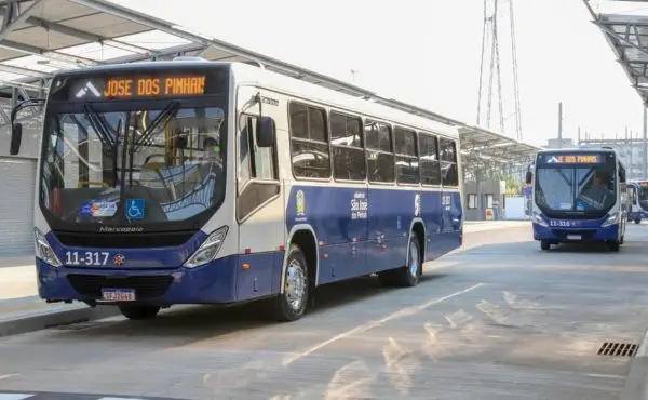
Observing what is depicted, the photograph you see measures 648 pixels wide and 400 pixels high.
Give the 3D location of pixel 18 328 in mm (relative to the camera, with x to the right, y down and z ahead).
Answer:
(-3771, 1582, 10516)

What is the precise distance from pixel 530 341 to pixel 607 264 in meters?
12.8

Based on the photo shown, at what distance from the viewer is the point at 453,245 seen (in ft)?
59.6

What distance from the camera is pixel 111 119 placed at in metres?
9.88

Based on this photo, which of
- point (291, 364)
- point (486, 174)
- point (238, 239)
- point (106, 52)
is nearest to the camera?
point (291, 364)

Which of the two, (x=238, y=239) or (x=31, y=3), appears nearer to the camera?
(x=238, y=239)

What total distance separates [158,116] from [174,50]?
9.42 metres

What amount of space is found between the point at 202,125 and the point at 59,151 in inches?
70.6

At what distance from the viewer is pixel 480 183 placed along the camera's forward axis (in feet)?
210

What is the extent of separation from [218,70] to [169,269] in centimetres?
235

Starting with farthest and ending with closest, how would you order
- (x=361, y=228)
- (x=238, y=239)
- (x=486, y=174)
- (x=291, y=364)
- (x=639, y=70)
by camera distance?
(x=486, y=174)
(x=639, y=70)
(x=361, y=228)
(x=238, y=239)
(x=291, y=364)

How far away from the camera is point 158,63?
998 centimetres

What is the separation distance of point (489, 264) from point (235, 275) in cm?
1292

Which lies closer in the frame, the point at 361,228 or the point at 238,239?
the point at 238,239

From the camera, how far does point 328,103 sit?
483 inches

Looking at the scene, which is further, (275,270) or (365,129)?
(365,129)

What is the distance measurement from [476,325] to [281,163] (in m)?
3.20

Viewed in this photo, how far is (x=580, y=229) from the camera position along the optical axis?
2581cm

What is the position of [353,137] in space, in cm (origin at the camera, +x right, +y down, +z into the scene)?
(45, -95, 1300)

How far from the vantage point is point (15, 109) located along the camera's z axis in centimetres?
996

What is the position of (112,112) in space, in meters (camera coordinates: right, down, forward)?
(-2.46, -1.01, 9.90)

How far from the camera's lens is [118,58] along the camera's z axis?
19.7 metres

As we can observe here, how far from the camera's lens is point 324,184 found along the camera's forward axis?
11.9 meters
